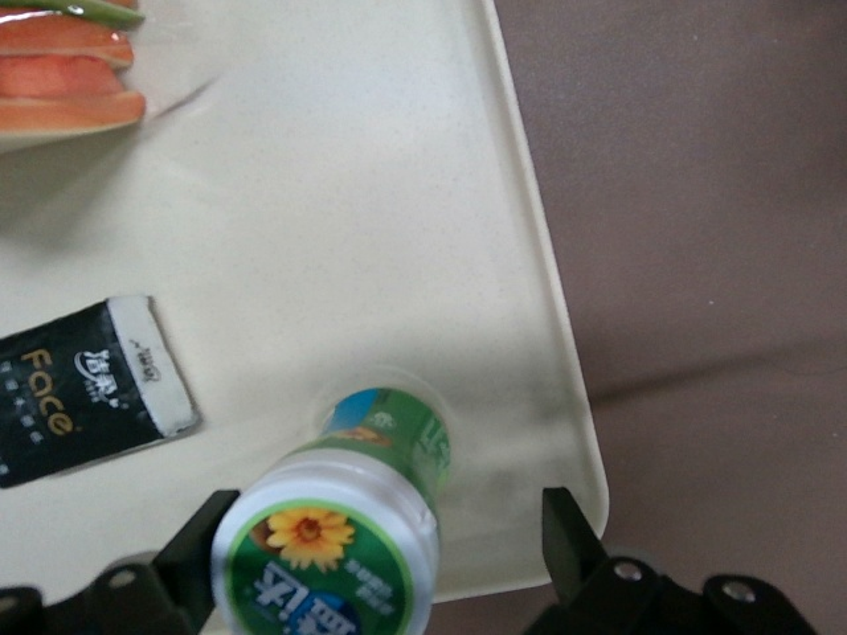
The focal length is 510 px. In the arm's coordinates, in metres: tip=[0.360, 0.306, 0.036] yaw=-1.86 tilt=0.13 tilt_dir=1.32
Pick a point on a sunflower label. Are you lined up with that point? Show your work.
Sunflower label: at (332, 548)
Spot straight below the gripper: (397, 493)
Gap right in the image ≈ -0.006 m
Gap up in the image ≈ 0.007 m, after correcting for the viewing angle (in raw pixels, the point is below the landing spot)
Image right, in the arm's axes = (cos(yaw), sin(yaw)) = (cos(-1.86), sin(-1.86)) = (-0.285, -0.958)
Image up, in the arm's axes = (-sin(yaw), cos(yaw)) = (0.958, -0.285)
Move = gap right × image right + gap up × image up = -0.006 × (-0.285, -0.958) + 0.007 × (0.958, -0.285) = (0.008, 0.004) m
New position = tip + move = (0.360, 0.306) + (0.008, 0.004) = (0.368, 0.310) m
Length of the move = √(0.008² + 0.004²) = 0.009 m
Lined up (within 0.02 m)? 0.009 < 0.02, so yes
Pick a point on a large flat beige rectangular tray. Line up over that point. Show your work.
Large flat beige rectangular tray: at (332, 199)
Spot straight below the gripper: (397, 493)
Gap right in the image ≈ -0.031 m
Gap up in the image ≈ 0.093 m
Image right, in the arm's axes = (cos(yaw), sin(yaw)) = (cos(-1.86), sin(-1.86)) = (-0.285, -0.958)
Image up, in the arm's axes = (-sin(yaw), cos(yaw)) = (0.958, -0.285)
Move = gap right × image right + gap up × image up = -0.031 × (-0.285, -0.958) + 0.093 × (0.958, -0.285) = (0.098, 0.003) m
New position = tip + move = (0.360, 0.306) + (0.098, 0.003) = (0.458, 0.309) m
Length of the move = √(0.098² + 0.003²) = 0.098 m
Lined up already (within 0.02 m)? 0.098 ≥ 0.02, so no
